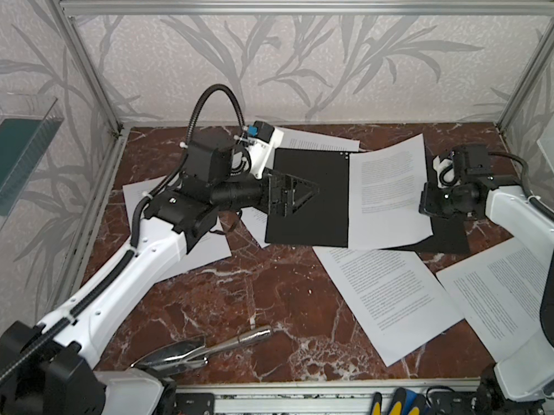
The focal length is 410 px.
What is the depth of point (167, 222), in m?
0.540
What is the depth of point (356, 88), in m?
1.187
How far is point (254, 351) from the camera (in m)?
0.831
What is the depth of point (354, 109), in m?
1.236
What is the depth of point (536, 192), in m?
1.127
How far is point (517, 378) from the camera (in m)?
0.614
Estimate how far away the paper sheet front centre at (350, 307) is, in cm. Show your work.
Physical size ≈ 29.4 cm
Edges: (313, 247), (387, 367)
Size in pixels = sqrt((387 - 313)^2 + (367 - 247)^2) = 141 px
Depth = focal length * physical size / size in pixels = 410 * 29.4 / 141 = 85.5 cm
